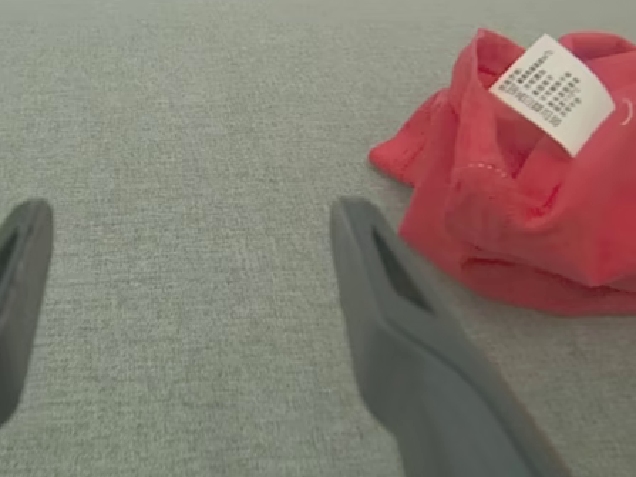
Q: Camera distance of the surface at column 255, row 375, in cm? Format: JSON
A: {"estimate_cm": 21.7}
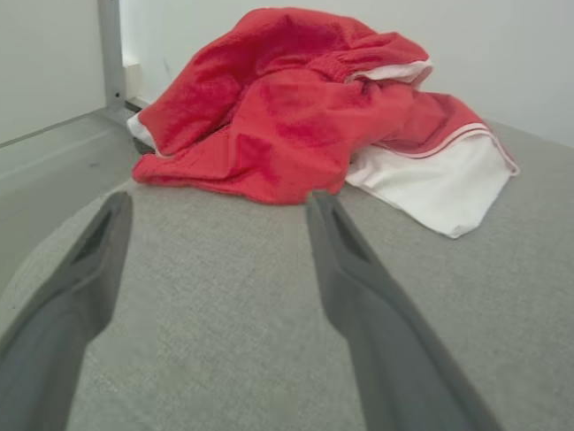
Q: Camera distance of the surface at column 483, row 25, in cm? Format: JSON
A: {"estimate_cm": 66.6}
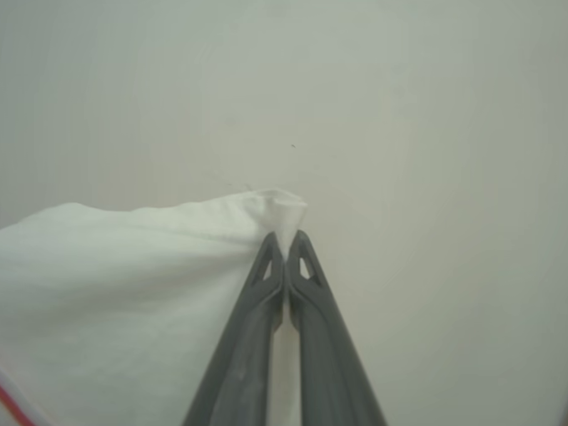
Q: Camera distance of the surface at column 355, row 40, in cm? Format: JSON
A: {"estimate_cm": 42.8}
